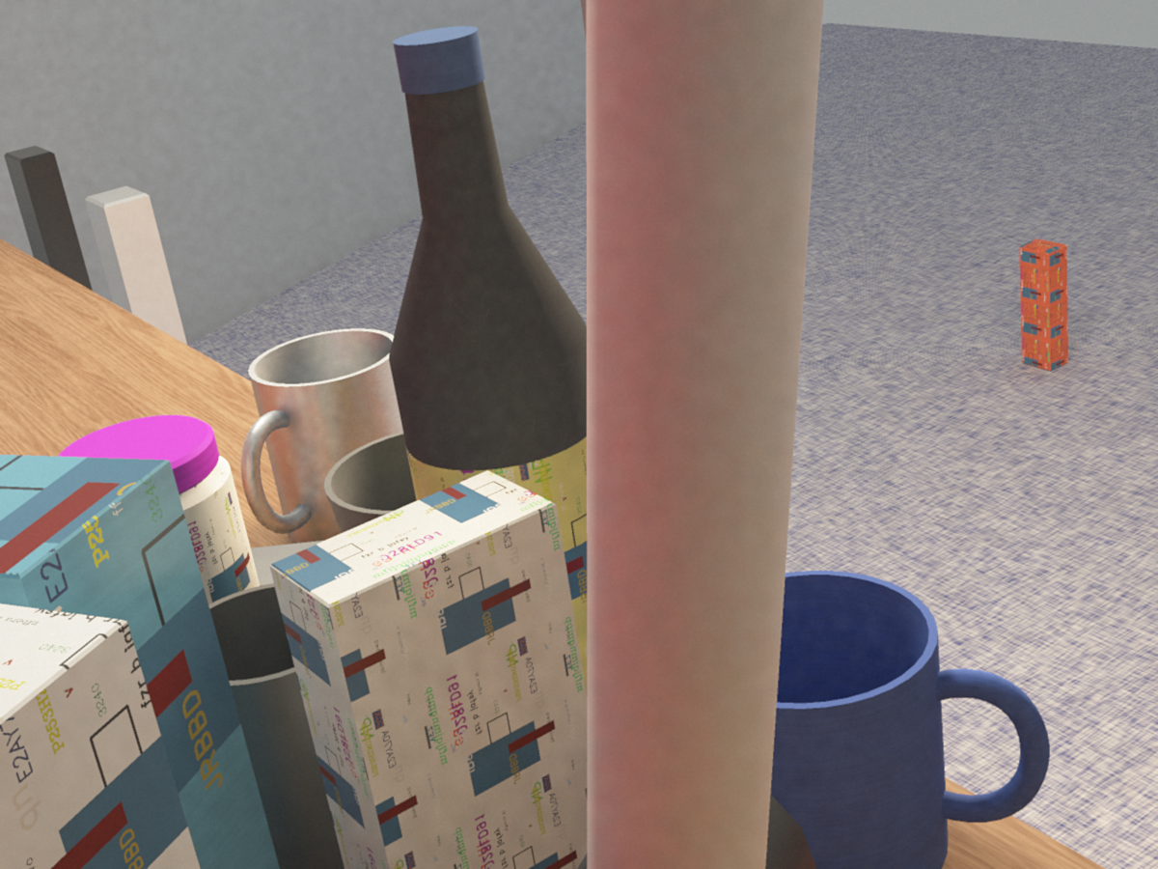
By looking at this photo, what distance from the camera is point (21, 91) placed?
3399mm

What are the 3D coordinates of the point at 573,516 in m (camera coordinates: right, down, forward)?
(-0.002, 0.031, 0.587)

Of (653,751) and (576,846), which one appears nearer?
(653,751)

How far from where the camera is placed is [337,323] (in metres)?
3.906

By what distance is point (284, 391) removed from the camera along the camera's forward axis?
82.2cm

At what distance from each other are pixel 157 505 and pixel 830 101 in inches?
202.29

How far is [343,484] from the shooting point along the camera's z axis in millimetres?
706

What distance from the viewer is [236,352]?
3.809m

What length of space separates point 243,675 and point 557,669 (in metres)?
0.150

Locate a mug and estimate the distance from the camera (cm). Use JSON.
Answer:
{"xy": [885, 735], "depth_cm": 51.8}

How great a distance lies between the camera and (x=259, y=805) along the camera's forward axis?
1.686 feet

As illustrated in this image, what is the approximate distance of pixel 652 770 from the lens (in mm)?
331

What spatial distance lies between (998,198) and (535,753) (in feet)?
12.508

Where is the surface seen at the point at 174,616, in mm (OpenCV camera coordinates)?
(-122, 55, 468)

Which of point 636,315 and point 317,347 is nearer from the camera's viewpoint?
point 636,315

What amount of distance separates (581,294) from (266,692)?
3.345m

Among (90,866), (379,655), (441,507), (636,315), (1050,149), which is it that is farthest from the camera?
(1050,149)

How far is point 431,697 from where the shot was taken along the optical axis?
1.647 ft
